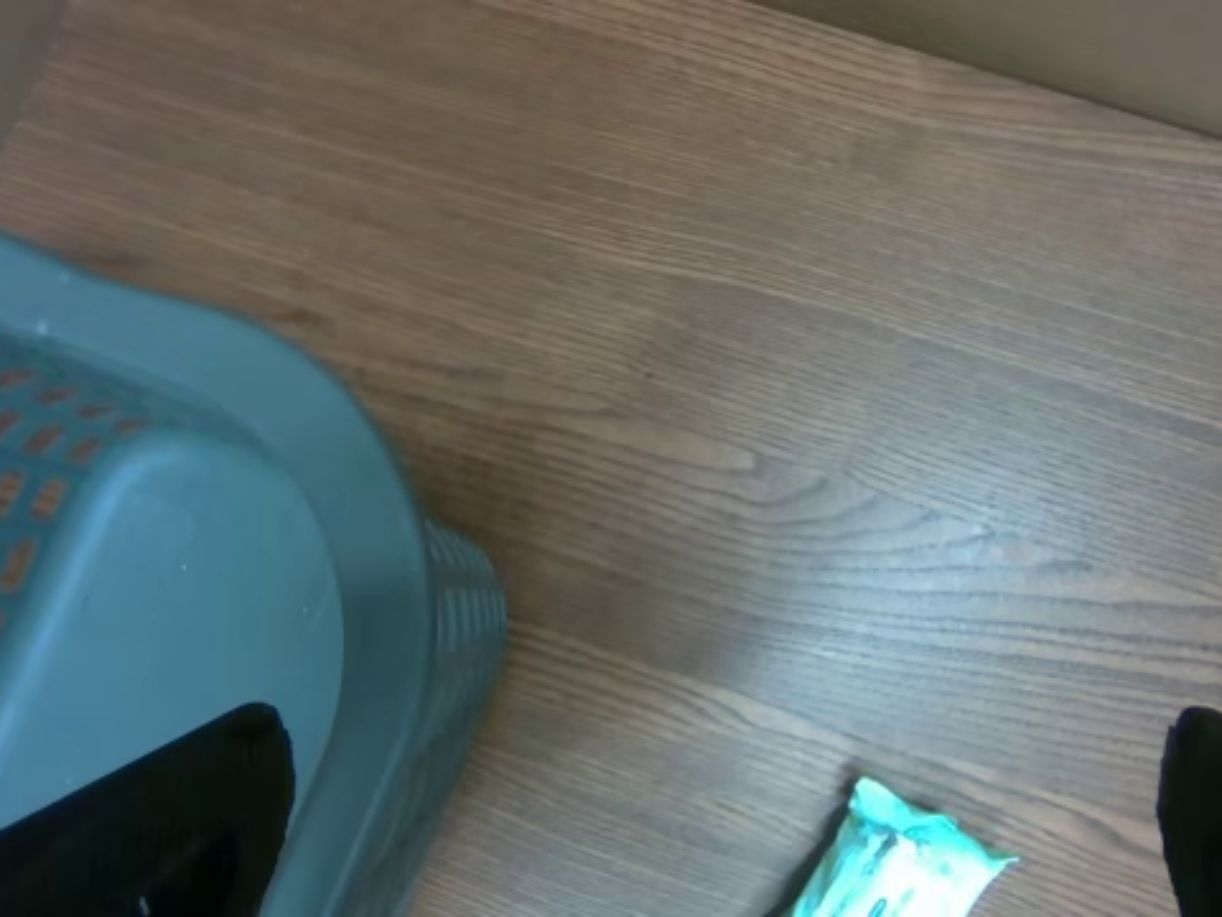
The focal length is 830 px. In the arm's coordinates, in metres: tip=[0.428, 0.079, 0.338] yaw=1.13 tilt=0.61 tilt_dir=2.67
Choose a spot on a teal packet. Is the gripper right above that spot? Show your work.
Teal packet: at (905, 867)
Where the gripper would land: (699, 621)
Gap right in the picture ≈ 0.098 m
Gap up in the picture ≈ -0.112 m
Picture right, in the arm's axes = (cos(yaw), sin(yaw)) = (cos(1.13), sin(1.13)) = (0.427, 0.904)
Picture up, in the arm's axes = (-sin(yaw), cos(yaw)) = (-0.904, 0.427)
Move = gap right × picture right + gap up × picture up = 0.098 × (0.427, 0.904) + (-0.112) × (-0.904, 0.427) = (0.143, 0.041) m
Target = tip + move = (0.428, 0.079) + (0.143, 0.041) = (0.571, 0.120) m
Length of the move = √(0.143² + 0.041²) = 0.149 m
Lined up (within 0.02 m)? 0.149 ≥ 0.02, so no
